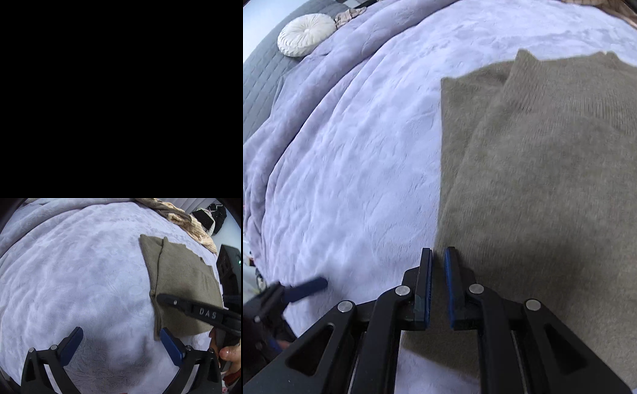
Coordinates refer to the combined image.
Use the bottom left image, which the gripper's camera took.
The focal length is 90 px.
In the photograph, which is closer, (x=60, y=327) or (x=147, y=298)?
(x=60, y=327)

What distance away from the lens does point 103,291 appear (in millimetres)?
154

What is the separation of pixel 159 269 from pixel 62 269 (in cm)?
20.4

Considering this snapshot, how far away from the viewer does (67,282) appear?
0.14m

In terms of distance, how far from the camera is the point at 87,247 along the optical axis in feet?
0.55

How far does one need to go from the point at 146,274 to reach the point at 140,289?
4.1cm

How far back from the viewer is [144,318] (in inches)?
6.26

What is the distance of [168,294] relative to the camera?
141 mm

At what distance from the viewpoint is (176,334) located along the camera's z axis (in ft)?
0.50

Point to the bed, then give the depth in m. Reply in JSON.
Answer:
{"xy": [75, 273], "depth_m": 0.149}

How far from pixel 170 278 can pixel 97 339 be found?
0.644 feet

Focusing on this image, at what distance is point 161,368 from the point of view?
0.14m

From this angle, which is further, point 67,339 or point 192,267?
point 192,267

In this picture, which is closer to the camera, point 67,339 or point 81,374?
point 67,339

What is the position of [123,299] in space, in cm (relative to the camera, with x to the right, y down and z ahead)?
(0.4, -0.2, 15.9)

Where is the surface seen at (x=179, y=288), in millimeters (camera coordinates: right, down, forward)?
(139, -31, 188)

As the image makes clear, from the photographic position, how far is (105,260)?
0.554ft

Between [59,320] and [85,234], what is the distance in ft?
0.67
